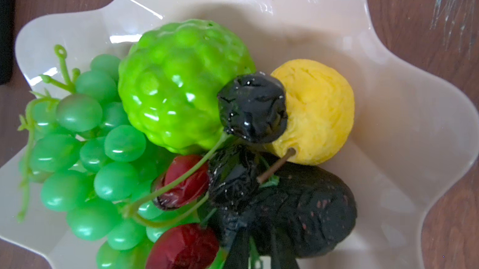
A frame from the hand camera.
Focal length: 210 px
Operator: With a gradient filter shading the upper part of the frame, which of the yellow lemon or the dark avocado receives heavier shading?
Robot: The yellow lemon.
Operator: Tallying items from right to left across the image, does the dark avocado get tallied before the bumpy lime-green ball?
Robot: Yes.
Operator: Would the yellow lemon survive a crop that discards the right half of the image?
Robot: No.
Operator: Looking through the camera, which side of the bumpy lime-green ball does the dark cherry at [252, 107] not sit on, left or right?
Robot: Left.
